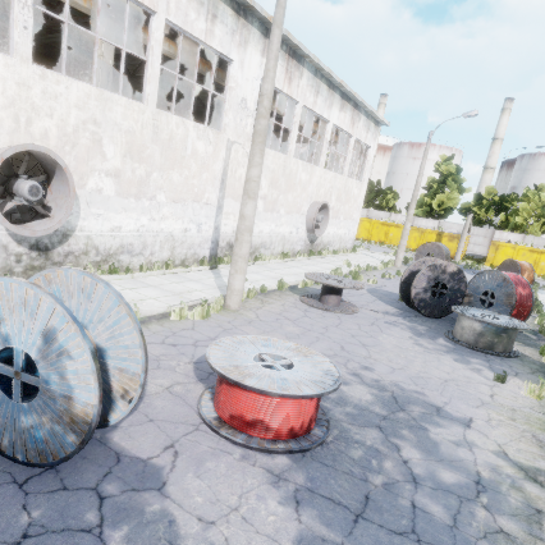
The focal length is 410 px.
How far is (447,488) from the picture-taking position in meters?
5.37

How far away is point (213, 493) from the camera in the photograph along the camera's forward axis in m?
4.42

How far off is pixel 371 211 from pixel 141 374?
52.4 meters

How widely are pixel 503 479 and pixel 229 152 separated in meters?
14.6

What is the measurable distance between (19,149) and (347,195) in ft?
77.2

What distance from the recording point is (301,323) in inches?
455

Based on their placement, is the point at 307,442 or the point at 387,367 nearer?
the point at 307,442

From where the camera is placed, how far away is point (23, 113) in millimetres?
9815

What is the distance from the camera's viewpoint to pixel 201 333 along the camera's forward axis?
9.29m

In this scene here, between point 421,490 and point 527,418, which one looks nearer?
point 421,490

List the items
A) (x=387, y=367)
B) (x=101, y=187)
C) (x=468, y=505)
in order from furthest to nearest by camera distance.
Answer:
(x=101, y=187) > (x=387, y=367) > (x=468, y=505)

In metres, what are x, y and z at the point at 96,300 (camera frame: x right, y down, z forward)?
(-2.09, 0.33, 4.70)

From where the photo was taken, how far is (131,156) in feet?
42.2

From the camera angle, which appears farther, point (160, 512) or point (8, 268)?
point (8, 268)

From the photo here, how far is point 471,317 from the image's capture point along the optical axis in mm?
12064

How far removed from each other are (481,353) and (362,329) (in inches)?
131

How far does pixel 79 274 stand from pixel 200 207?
1191cm

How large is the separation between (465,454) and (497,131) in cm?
8066

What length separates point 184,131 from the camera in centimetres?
1465

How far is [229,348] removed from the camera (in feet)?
20.9

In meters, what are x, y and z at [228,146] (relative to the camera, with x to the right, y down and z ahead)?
(-1.85, -5.11, 16.96)

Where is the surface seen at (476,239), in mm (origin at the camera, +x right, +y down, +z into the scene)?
(23139, -3582, 48656)

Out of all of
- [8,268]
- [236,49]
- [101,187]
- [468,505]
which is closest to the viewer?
[468,505]
